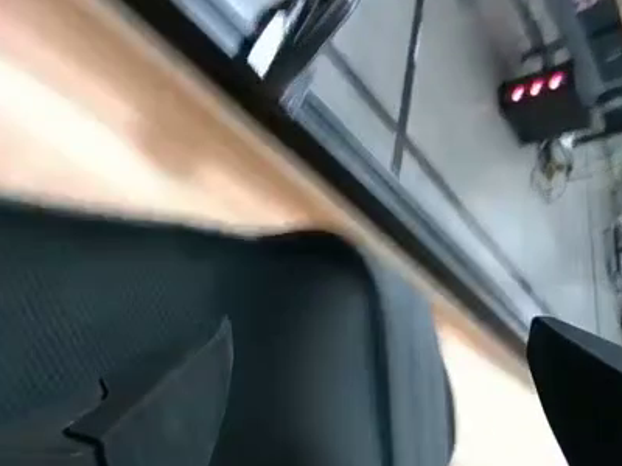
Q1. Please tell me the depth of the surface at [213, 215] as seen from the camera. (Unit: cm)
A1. 17.1 centimetres

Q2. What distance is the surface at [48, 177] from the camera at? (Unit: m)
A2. 0.132 metres

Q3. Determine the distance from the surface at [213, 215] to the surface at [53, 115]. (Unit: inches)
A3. 2.2 inches

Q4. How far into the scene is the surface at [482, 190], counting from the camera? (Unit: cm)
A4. 290.0 centimetres

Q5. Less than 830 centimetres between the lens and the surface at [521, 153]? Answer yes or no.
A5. Yes

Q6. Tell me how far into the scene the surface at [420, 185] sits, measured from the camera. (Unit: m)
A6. 2.291 metres

